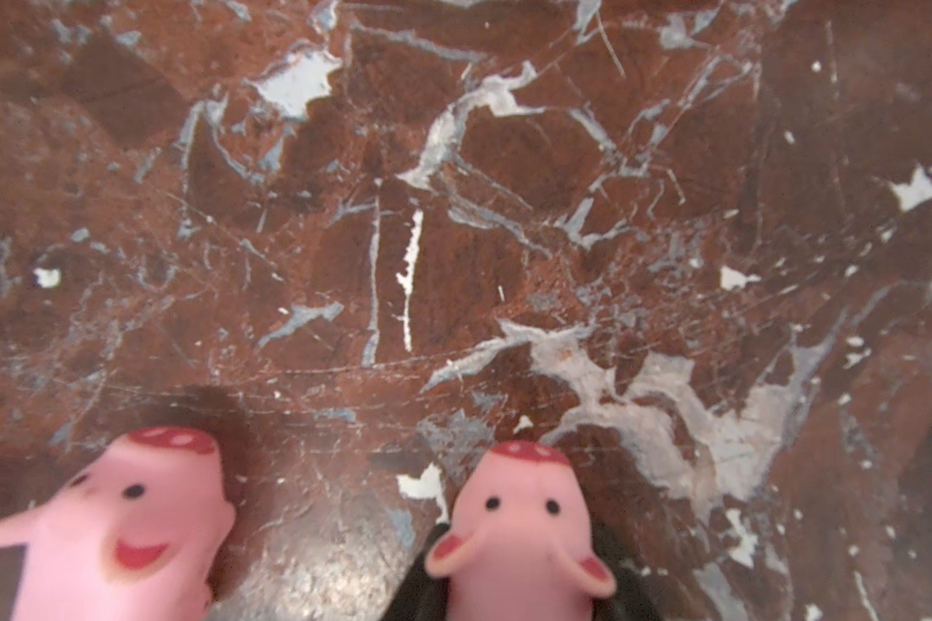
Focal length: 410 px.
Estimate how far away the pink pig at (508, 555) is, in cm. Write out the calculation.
Actual size ~ 3.2 cm
Edges: (427, 555), (595, 555)
Size in the image = 595 - 427 = 168 px
Depth = focal length * actual size / size in the image = 410 * 3.2 / 168 = 7.8 cm
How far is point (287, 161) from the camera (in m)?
0.105
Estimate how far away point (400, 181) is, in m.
0.104
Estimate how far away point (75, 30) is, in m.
0.108
